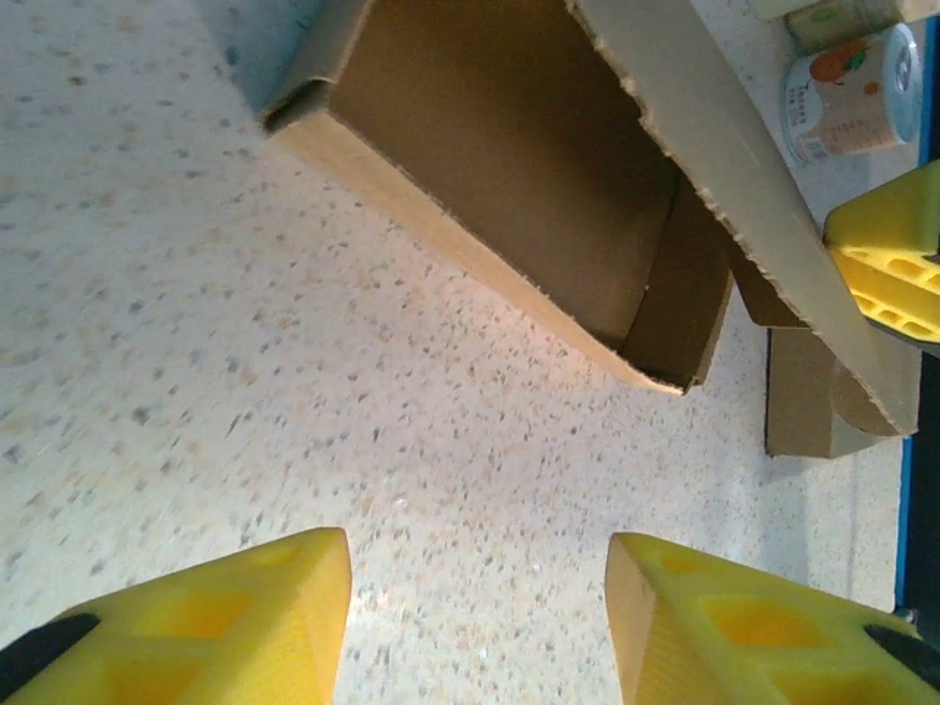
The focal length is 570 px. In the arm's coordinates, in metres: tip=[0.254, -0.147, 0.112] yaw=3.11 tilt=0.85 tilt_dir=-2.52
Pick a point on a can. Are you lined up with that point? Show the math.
Can: pixel (849, 102)
Going straight down, the gripper lands at: (250, 467)
Gap right in the image ≈ 0.363 m
Gap up in the image ≈ 0.197 m
Image right, in the arm's axes = (cos(yaw), sin(yaw)) = (cos(3.11), sin(3.11)) = (-1.000, 0.032)
Image up, in the arm's axes = (-sin(yaw), cos(yaw)) = (-0.032, -1.000)
Move = gap right * image right + gap up * image up = 0.363 * (-1.000, 0.032) + 0.197 * (-0.032, -1.000) = (-0.369, -0.185) m
New position = tip + move = (0.254, -0.147) + (-0.369, -0.185) = (-0.115, -0.332) m
Length of the move = sqrt((-0.369)^2 + (-0.185)^2) = 0.413 m
Lined up (within 0.02 m)? 0.413 >= 0.02, so no
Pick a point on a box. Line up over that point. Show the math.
Box: pixel (579, 147)
Going straight down, the gripper lands at: (250, 467)
Gap right in the image ≈ 0.144 m
Gap up in the image ≈ 0.127 m
Image right, in the arm's axes = (cos(yaw), sin(yaw)) = (cos(3.11), sin(3.11)) = (-1.000, 0.032)
Image up, in the arm's axes = (-sin(yaw), cos(yaw)) = (-0.032, -1.000)
Move = gap right * image right + gap up * image up = 0.144 * (-1.000, 0.032) + 0.127 * (-0.032, -1.000) = (-0.148, -0.122) m
New position = tip + move = (0.254, -0.147) + (-0.148, -0.122) = (0.106, -0.269) m
Length of the move = sqrt((-0.148)^2 + (-0.122)^2) = 0.192 m
Lined up before the move (within 0.02 m)? 0.192 >= 0.02, so no
